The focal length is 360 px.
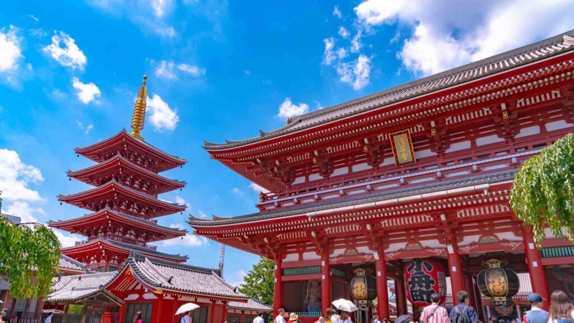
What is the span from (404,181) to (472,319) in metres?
7.94

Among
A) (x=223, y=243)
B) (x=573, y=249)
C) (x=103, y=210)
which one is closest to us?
(x=573, y=249)

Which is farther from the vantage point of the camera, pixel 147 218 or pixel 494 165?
pixel 147 218

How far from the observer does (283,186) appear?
20422 millimetres

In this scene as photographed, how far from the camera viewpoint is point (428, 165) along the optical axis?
14805mm

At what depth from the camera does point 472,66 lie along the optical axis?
64.0ft

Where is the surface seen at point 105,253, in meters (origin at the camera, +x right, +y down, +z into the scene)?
(-16.96, 8.60, 33.94)

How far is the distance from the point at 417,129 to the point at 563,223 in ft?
25.7

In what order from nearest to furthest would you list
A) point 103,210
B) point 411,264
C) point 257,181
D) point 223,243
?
point 411,264, point 223,243, point 257,181, point 103,210

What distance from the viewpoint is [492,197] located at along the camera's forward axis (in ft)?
37.6

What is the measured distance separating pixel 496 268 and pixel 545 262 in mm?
1539

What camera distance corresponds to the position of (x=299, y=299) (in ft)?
59.9

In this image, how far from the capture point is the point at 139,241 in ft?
125

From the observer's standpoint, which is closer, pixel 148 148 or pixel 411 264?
pixel 411 264

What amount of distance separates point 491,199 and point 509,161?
2.01 metres

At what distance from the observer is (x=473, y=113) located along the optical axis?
45.7ft

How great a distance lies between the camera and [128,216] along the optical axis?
117ft

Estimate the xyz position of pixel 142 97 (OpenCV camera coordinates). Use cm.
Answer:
(-1819, -806, 4569)

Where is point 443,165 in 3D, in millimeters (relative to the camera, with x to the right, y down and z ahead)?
(6204, 144, 14414)

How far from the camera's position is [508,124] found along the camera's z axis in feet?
44.4

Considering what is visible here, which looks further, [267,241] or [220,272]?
[220,272]

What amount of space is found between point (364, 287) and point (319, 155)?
6014 millimetres

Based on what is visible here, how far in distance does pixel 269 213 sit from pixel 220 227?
2.36 m
